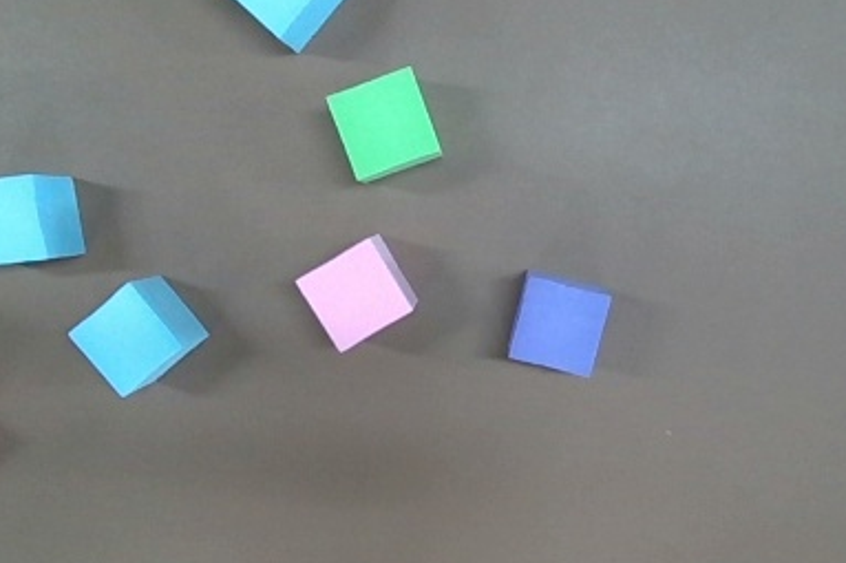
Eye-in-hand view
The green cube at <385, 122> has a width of 6.3cm.
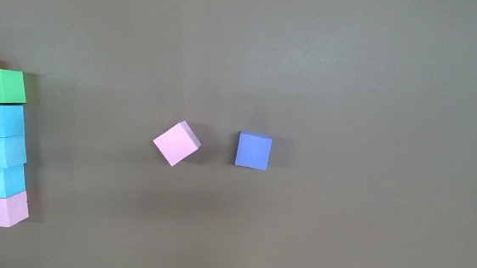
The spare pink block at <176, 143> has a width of 7.0cm.
